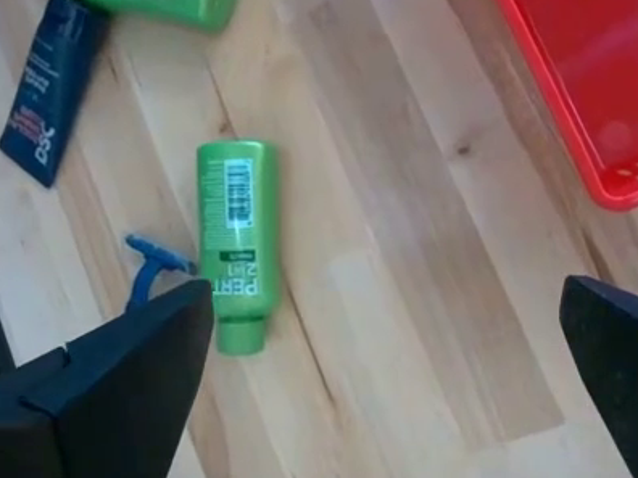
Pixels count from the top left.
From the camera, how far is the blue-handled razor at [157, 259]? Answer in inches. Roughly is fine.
Around 11in
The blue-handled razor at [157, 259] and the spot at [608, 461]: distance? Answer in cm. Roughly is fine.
Around 23cm
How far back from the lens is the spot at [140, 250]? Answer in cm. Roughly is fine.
Around 27cm
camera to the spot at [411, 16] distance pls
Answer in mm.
Around 233mm
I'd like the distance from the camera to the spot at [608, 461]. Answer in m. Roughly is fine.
Around 0.21m
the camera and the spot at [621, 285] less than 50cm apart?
Yes
